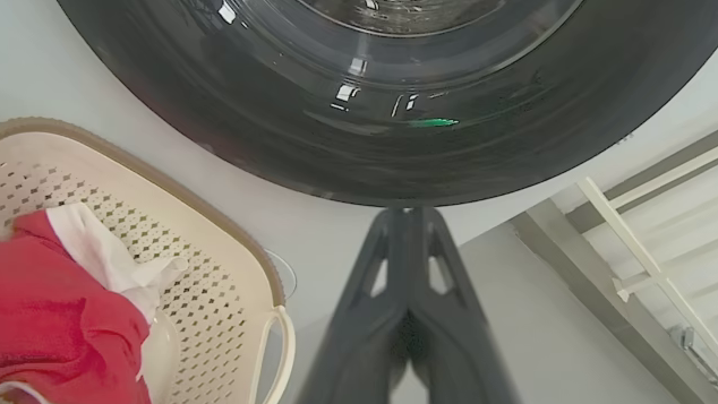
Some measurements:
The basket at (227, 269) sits 22.3 in from the camera.
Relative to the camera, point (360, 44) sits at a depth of 17.6 in.
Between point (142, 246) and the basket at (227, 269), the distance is 3.2 in.
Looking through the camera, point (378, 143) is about 17.4 in away.
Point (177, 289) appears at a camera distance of 23.1 in.
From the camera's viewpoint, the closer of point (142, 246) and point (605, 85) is point (605, 85).
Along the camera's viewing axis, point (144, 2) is 14.8 in out.
